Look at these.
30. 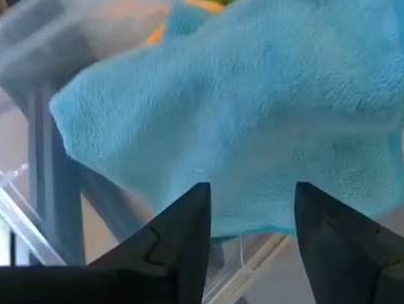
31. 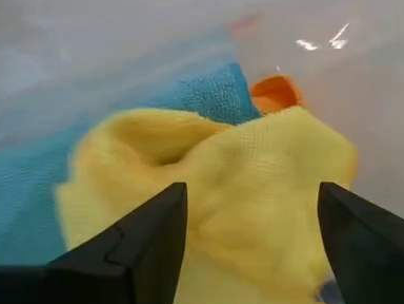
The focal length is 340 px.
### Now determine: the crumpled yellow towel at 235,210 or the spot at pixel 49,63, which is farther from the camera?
spot at pixel 49,63

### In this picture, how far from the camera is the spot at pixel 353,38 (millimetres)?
255

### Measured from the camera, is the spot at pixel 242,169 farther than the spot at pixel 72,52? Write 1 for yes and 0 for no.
0

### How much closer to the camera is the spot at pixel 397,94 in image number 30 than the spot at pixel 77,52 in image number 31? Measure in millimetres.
131

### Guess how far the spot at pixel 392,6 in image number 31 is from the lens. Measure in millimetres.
252

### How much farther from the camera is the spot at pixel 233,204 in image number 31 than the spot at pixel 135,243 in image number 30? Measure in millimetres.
72

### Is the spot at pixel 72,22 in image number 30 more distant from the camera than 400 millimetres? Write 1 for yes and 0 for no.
0

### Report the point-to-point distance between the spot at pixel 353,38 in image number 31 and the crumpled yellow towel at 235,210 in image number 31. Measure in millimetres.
192

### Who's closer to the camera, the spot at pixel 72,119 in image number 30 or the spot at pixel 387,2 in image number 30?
spot at pixel 387,2 in image number 30

